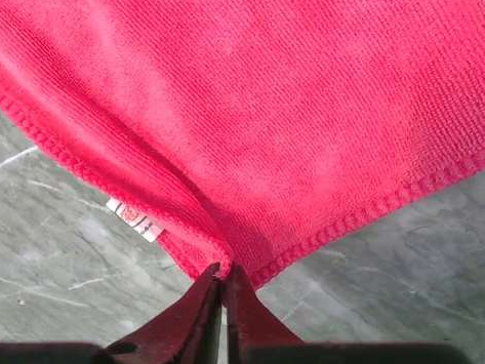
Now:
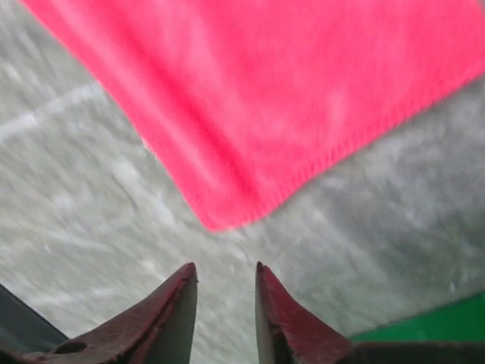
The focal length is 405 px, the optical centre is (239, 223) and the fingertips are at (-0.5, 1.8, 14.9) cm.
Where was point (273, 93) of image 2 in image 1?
[250, 157]
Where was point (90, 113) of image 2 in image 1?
[50, 169]
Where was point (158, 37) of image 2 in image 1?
[110, 88]
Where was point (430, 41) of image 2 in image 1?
[446, 103]
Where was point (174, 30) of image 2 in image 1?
[129, 82]
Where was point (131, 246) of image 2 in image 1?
[108, 305]
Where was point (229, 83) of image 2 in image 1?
[197, 145]
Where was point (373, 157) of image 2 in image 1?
[378, 228]
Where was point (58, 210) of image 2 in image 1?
[28, 265]
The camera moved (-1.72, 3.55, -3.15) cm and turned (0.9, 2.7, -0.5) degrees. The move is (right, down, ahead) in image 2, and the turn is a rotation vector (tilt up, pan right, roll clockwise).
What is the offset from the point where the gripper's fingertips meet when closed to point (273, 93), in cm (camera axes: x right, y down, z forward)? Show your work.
Match in image 1: (250, 157)
Lens distortion: small
With the camera's turn undone = (250, 157) rotated by (-0.9, -2.7, 0.5) degrees = (231, 164)
Shift in y = 164 - 93 = 71 px
Pixels from centre = 164 - 223 = -59 px
Depth = (focal length × move down - pixels from centre × move ahead) / shift = (405 × 3.55 - (-59) × (-3.15)) / 71 = (1437.75 - 185.85) / 71 = 1251.9 / 71 = 17.6 cm
Right of the camera = (x - centre x) × depth / focal length = (273 - 239) × 17.6 / 405 = 1.5 cm
Down from the camera = (y - centre y) × depth / focal length = (93 - 223) × 17.6 / 405 = -5.6 cm
From the fingertips = (right, down, depth) - fingertips = (1.5, -5.6, 17.6) - (-0.5, 1.8, 14.9) = (2.0, -7.4, 2.7) cm
Is that point where the fingertips would close? no
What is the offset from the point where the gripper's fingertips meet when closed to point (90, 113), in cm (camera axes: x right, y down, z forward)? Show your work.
Match in image 1: (50, 169)
Lens distortion: small
With the camera's turn undone = (50, 169) rotated by (-0.9, -2.7, 0.5) degrees = (27, 173)
Shift in x = 27 - 90 = -63 px
Pixels from centre = 27 - 239 = -212 px
Depth = (focal length × move right - pixels from centre × move ahead) / shift = (405 × (-1.72) - (-212) × (-3.15)) / (-63) = (-696.6 - 667.8) / (-63) = -1364.4 / (-63) = 21.7 cm
Right of the camera = (x - centre x) × depth / focal length = (90 - 239) × 21.7 / 405 = -8.0 cm
Down from the camera = (y - centre y) × depth / focal length = (113 - 223) × 21.7 / 405 = -5.9 cm
From the fingertips = (right, down, depth) - fingertips = (-8.0, -5.9, 21.7) - (-0.5, 1.8, 14.9) = (-7.5, -7.7, 6.8) cm
Is that point where the fingertips would close? no
